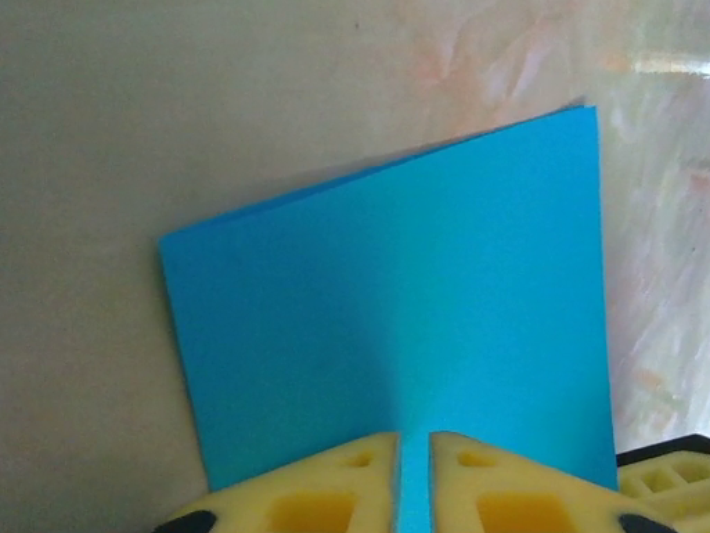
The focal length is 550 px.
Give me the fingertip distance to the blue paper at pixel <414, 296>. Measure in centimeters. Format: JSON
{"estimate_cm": 2.4}

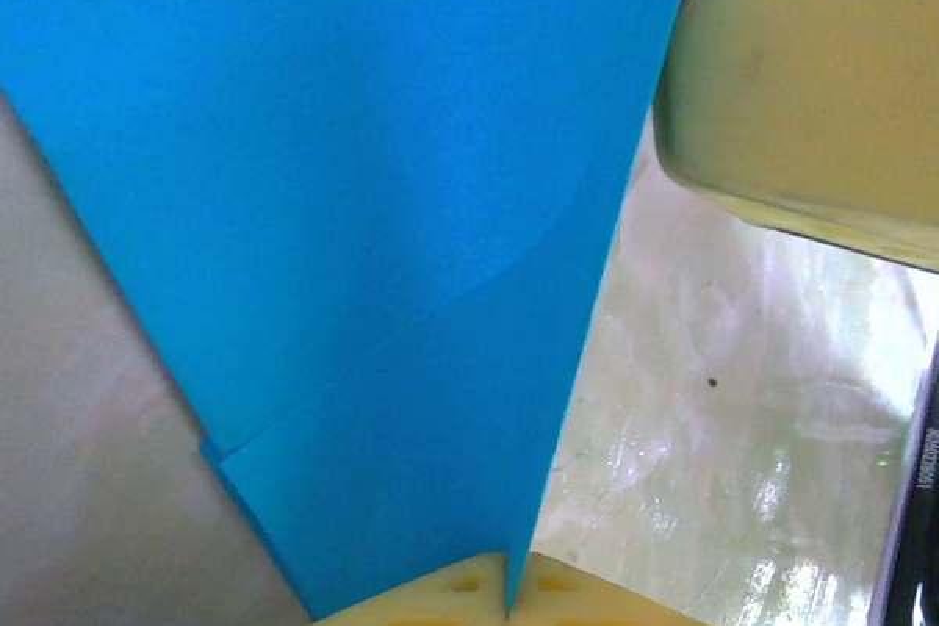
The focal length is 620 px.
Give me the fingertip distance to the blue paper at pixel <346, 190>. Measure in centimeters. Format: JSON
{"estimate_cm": 5.7}

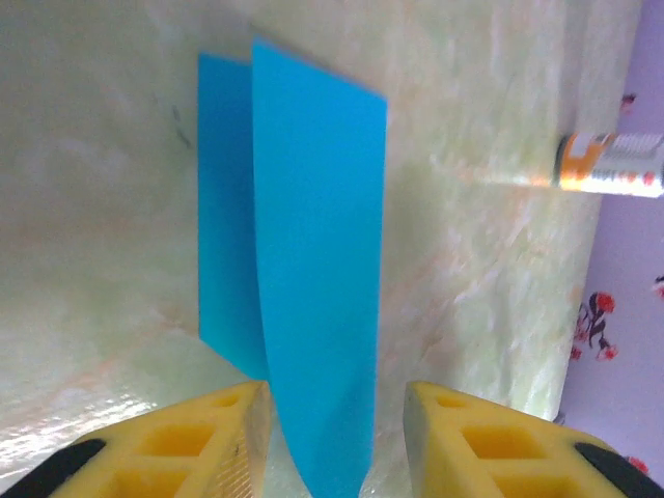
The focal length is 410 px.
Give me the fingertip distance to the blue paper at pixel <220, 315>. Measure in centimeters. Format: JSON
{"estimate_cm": 5.8}

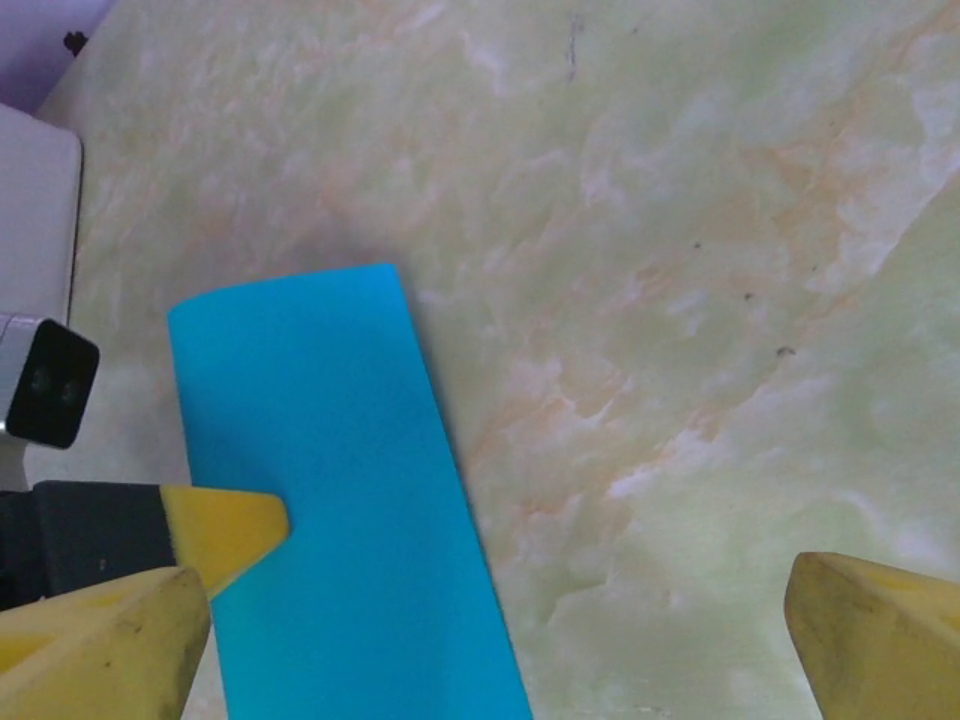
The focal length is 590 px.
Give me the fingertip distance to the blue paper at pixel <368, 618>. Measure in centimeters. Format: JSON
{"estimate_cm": 13.5}

